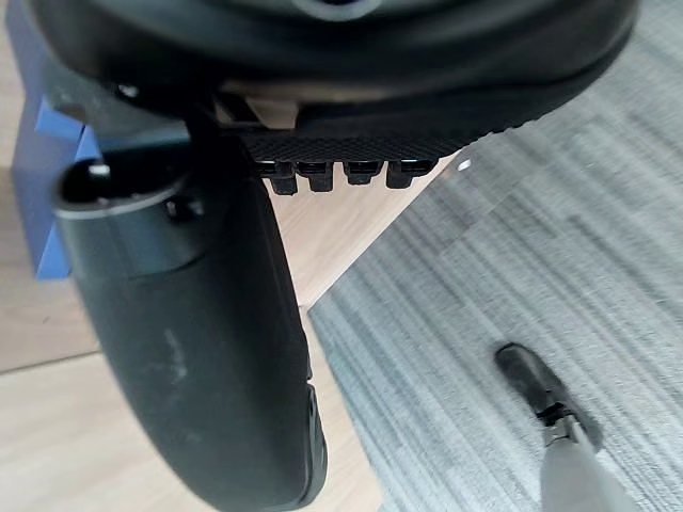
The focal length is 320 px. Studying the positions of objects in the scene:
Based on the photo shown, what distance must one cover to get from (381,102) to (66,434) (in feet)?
1.65

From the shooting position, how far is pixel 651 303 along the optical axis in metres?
0.47

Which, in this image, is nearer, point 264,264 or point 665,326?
point 264,264

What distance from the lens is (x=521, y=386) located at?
0.56 meters

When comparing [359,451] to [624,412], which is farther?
[359,451]

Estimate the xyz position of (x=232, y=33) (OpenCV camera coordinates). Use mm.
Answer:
(-16, -30, 43)

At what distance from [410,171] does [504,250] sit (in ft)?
1.75

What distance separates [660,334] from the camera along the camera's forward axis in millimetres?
464

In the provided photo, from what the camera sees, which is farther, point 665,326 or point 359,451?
point 359,451

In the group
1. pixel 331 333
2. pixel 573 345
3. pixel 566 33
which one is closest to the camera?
pixel 566 33

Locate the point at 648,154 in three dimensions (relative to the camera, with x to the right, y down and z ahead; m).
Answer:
(0.444, -0.157, 0.472)

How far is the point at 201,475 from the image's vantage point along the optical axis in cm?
7.2

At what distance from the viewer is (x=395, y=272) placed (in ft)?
2.25

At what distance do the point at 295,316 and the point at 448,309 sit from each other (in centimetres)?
59.1

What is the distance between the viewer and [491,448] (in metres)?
0.58

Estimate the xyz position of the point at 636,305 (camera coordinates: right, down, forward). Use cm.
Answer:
(43.0, 6.8, 47.8)

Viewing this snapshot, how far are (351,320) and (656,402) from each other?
528mm

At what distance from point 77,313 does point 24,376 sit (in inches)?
3.73

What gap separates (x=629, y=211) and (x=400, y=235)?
368mm

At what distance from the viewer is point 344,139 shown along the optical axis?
0.226 ft

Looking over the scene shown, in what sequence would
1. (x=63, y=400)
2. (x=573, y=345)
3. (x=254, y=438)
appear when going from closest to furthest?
(x=254, y=438) → (x=63, y=400) → (x=573, y=345)

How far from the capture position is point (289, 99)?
0.178 ft

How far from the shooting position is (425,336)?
65.1 cm
